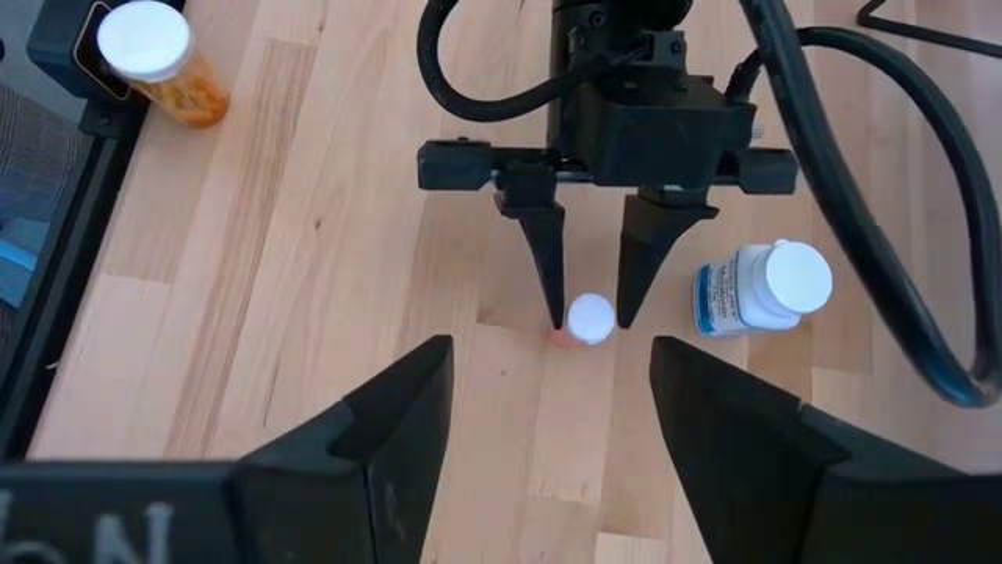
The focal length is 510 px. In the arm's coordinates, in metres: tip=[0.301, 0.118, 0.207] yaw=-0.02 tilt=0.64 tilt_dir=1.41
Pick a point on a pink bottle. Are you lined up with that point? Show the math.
Pink bottle: pixel (587, 320)
Spot straight below the gripper: (477, 396)
Gap right in the picture ≈ 0.054 m
Gap up in the picture ≈ 0.039 m
Picture right, in the arm's axes = (cos(yaw), sin(yaw)) = (cos(-0.02), sin(-0.02)) = (1.000, -0.020)
Picture up, in the arm's axes = (-sin(yaw), cos(yaw)) = (0.020, 1.000)
Move = gap right × picture right + gap up × picture up = 0.054 × (1.000, -0.020) + 0.039 × (0.020, 1.000) = (0.055, 0.038) m
Goal = tip + move = (0.301, 0.118) + (0.055, 0.038) = (0.356, 0.156) m
Distance to move = √(0.055² + 0.038²) = 0.067 m
Lined up (within 0.02 m)? 0.067 ≥ 0.02, so no
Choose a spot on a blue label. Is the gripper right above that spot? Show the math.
Blue label: pixel (720, 298)
Spot straight below the gripper: (477, 396)
Gap right in the picture ≈ 0.146 m
Gap up in the picture ≈ 0.059 m
Picture right, in the arm's axes = (cos(yaw), sin(yaw)) = (cos(-0.02), sin(-0.02)) = (1.000, -0.020)
Picture up, in the arm's axes = (-sin(yaw), cos(yaw)) = (0.020, 1.000)
Move = gap right × picture right + gap up × picture up = 0.146 × (1.000, -0.020) + 0.059 × (0.020, 1.000) = (0.147, 0.056) m
Goal = tip + move = (0.301, 0.118) + (0.147, 0.056) = (0.448, 0.174) m
Distance to move = √(0.147² + 0.056²) = 0.157 m
Lined up (within 0.02 m)? 0.157 ≥ 0.02, so no
